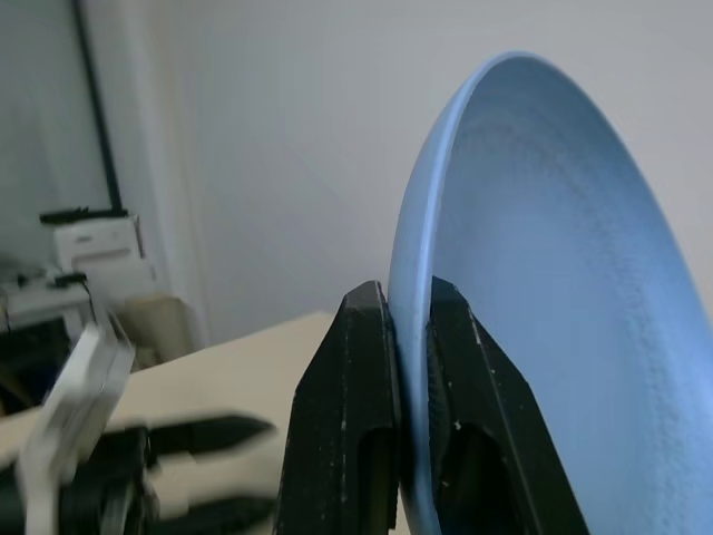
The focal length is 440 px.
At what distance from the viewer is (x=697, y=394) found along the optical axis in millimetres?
177

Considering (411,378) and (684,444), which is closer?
(411,378)

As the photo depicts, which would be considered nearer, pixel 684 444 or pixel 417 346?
pixel 417 346

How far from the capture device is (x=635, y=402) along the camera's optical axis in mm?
179

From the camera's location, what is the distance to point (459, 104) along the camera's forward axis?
3.55 inches

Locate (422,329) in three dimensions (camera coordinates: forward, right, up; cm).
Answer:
(7.0, 1.1, -1.0)

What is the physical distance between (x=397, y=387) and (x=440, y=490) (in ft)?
0.050

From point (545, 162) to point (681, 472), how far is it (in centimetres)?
13.0

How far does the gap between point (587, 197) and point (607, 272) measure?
0.111 feet

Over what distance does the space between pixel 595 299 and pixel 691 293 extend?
0.154 ft

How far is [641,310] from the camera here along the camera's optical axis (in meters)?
0.191

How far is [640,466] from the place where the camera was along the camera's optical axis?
0.166 metres

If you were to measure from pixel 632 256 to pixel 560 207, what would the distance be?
0.050 metres

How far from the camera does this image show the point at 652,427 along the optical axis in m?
0.176

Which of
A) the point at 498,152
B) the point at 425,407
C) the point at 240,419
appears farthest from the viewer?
the point at 240,419

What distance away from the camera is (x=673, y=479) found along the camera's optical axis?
0.165 metres

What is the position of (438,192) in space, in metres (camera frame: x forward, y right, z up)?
(0.077, 0.015, 0.013)

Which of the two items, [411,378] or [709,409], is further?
[709,409]

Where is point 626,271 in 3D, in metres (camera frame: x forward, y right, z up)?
(0.191, 0.121, -0.002)

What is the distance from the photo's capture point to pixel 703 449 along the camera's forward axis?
168 mm

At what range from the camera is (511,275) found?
0.485 ft

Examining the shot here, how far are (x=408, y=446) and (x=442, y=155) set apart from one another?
50mm

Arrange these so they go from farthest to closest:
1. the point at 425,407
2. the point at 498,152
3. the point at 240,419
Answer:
the point at 240,419
the point at 498,152
the point at 425,407
